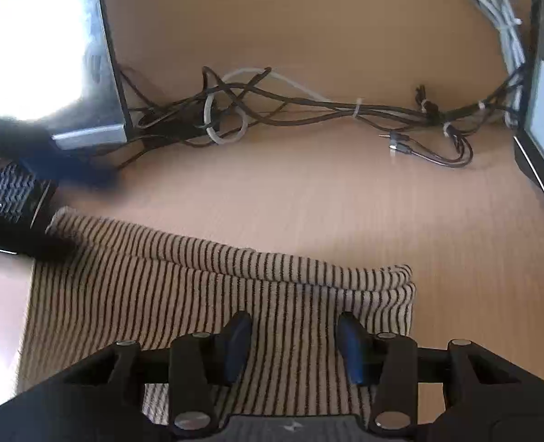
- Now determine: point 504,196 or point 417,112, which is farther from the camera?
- Point 417,112.
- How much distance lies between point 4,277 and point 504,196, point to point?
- Approximately 21.9 inches.
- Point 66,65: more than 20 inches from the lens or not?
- No.
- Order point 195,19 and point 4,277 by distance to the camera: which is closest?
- Point 4,277.
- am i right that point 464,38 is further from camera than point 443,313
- Yes.
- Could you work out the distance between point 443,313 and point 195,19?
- Approximately 17.2 inches.
